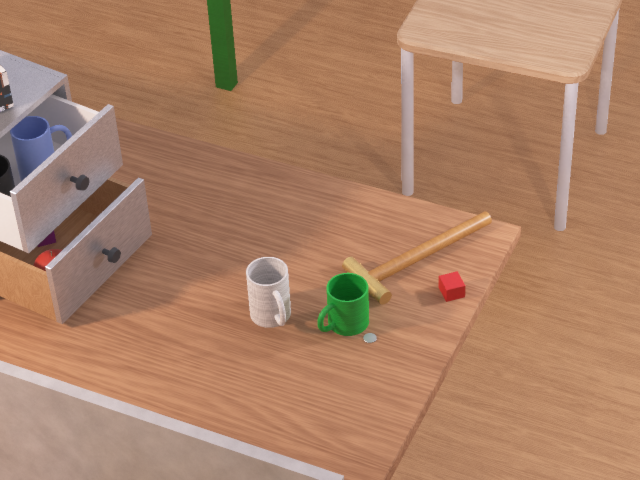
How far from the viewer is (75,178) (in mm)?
2700

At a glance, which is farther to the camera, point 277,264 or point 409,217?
point 409,217

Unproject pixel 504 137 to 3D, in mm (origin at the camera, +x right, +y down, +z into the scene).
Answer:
(463, -257, 4058)

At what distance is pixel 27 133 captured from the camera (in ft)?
9.15

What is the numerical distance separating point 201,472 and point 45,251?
61.2 cm

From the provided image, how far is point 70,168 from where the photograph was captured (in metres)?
2.69

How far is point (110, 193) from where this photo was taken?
9.472 feet

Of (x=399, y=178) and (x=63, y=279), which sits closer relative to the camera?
(x=63, y=279)

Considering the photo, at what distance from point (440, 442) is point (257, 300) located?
788 millimetres

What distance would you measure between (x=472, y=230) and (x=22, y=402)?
884 millimetres

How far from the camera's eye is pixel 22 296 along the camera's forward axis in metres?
2.77

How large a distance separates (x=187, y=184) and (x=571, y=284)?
105.6 centimetres

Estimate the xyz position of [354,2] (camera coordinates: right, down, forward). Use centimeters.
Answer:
(9.7, -66.4, 451.9)

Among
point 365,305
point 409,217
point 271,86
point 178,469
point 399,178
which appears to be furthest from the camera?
point 271,86

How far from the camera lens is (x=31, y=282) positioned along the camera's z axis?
272.8cm

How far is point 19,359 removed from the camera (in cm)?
271.6

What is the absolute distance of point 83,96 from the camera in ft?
13.94
